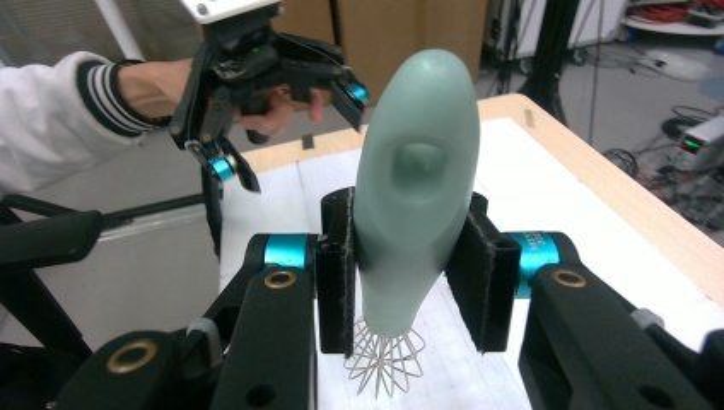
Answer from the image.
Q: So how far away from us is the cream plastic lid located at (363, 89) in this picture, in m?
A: I can't tell, because I don't see any cream plastic lid.
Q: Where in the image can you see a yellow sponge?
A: I can't find the yellow sponge in this picture.
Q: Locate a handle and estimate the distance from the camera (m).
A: (417, 197), 0.077 meters
